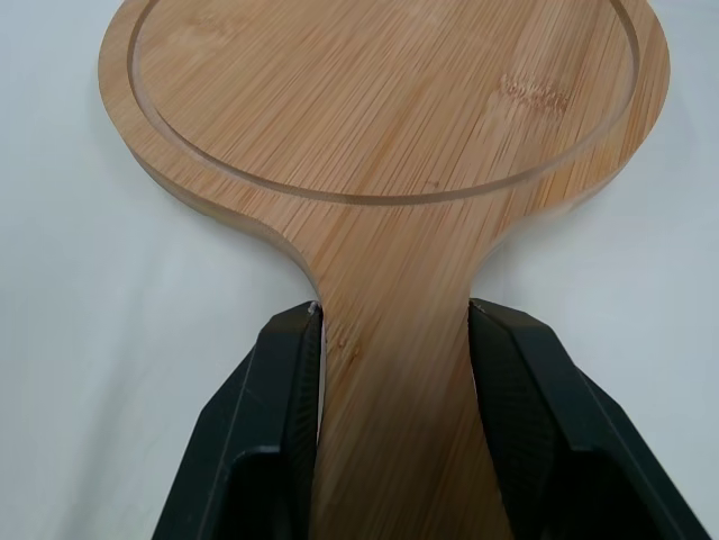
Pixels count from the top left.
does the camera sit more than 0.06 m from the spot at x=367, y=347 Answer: yes
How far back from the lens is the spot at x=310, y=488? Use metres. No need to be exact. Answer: I'd say 0.07 m.
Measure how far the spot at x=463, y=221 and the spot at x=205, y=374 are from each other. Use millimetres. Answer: It comes to 75 mm.
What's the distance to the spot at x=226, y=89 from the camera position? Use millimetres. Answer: I'd say 132 mm.
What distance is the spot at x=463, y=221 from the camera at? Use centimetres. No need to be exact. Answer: That's 11 cm.
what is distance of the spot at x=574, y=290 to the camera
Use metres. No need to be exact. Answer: Approximately 0.13 m.
